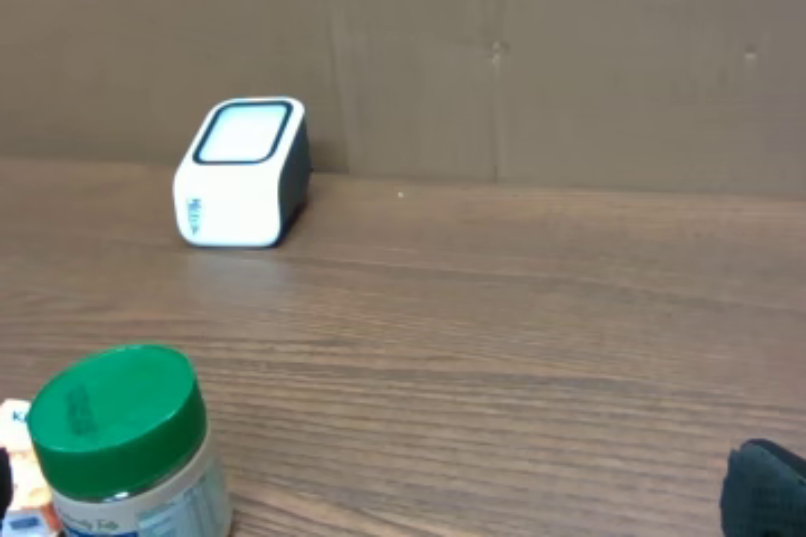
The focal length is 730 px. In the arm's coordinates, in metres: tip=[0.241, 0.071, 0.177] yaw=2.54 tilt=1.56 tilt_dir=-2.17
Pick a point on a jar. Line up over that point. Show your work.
Jar: at (119, 426)
Going straight down, the gripper lands: below the image
Gap right in the image ≈ -0.108 m
Gap up in the image ≈ 0.137 m
Image right, in the arm's axes = (cos(yaw), sin(yaw)) = (cos(2.54), sin(2.54)) = (-0.824, 0.566)
Image up, in the arm's axes = (-sin(yaw), cos(yaw)) = (-0.566, -0.824)
Move = gap right × image right + gap up × image up = -0.108 × (-0.824, 0.566) + 0.137 × (-0.566, -0.824) = (0.011, -0.174) m
New position = tip + move = (0.241, 0.071) + (0.011, -0.174) = (0.252, -0.103) m
Length of the move = √(0.011² + (-0.174)²) = 0.174 m
Lined up to begin with (within 0.02 m)? 0.174 ≥ 0.02, so no
